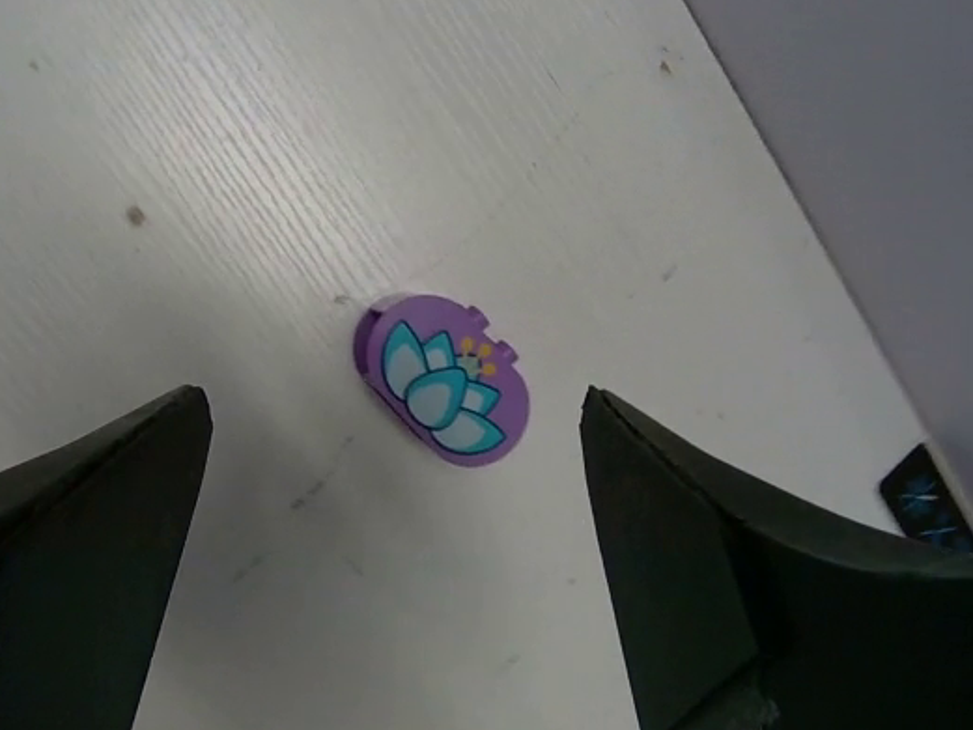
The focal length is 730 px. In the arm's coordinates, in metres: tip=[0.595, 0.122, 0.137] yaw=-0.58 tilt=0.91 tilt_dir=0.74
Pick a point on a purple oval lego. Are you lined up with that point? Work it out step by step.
Purple oval lego: at (443, 389)
Going straight down, the gripper lands at: (311, 366)
Offset right in the picture ≈ 0.039 m
Offset up in the picture ≈ -0.006 m
Picture right, in the arm's axes = (cos(yaw), sin(yaw)) = (cos(-0.58), sin(-0.58)) = (0.836, -0.548)
Picture up, in the arm's axes = (-sin(yaw), cos(yaw)) = (0.548, 0.836)
Move = offset right × picture right + offset up × picture up = 0.039 × (0.836, -0.548) + (-0.006) × (0.548, 0.836) = (0.029, -0.026) m
Target = tip + move = (0.595, 0.122) + (0.029, -0.026) = (0.624, 0.096) m
Distance to move = √(0.029² + (-0.026)²) = 0.039 m
Lined up (within 0.02 m)? 0.039 ≥ 0.02, so no
